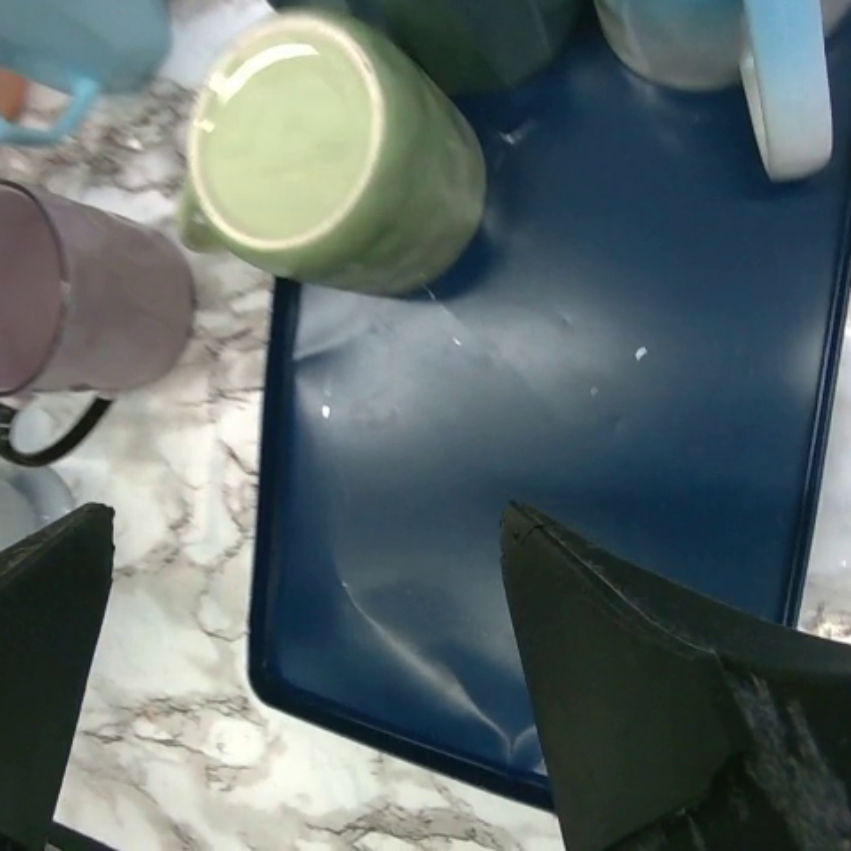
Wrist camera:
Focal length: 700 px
Prompt: Which way is the dark blue rectangular tray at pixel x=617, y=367 from the fingertips, left or right, and how far? Roughly is fine.
Response: right: 0.11m

Prompt: The pale green mug: still ahead of the fingertips after they advance 0.2m in the direction they face? Reply YES or NO.
Response: NO

Prompt: How far should the end effector advance along its axis to be level with the dark blue rectangular tray? Roughly is fine.
Response: 0.10m

